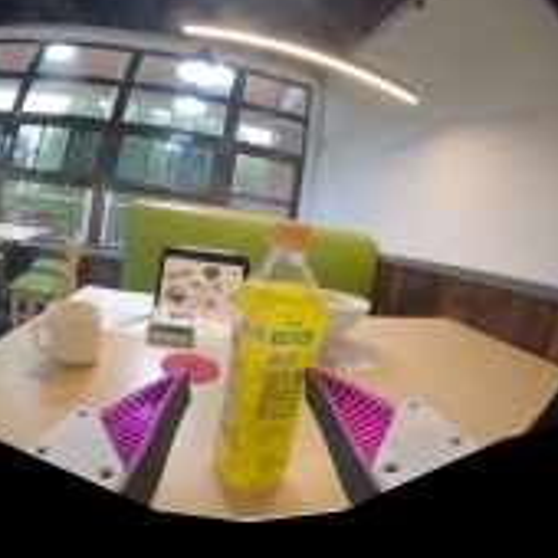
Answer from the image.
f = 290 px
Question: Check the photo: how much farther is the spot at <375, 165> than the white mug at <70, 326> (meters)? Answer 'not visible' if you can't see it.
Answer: 1.51 metres.

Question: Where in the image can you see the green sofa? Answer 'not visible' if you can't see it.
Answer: <139, 241>

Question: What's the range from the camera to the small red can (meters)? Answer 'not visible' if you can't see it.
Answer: not visible

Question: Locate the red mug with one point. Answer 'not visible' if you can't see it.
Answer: not visible

